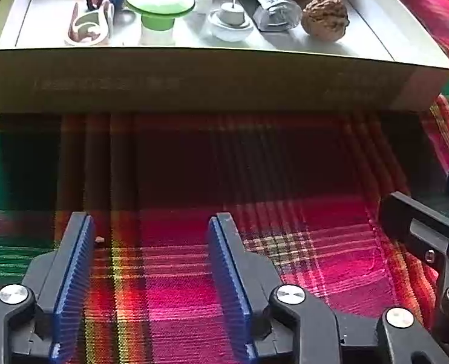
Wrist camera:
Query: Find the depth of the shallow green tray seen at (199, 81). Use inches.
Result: 5.8 in
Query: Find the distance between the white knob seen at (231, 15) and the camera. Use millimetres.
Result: 181 mm
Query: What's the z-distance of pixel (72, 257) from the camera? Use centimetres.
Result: 9.1 cm
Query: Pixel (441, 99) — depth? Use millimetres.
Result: 220 mm
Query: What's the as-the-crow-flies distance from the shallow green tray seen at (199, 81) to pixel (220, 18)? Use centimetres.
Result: 5.9 cm
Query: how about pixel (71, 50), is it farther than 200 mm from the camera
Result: no
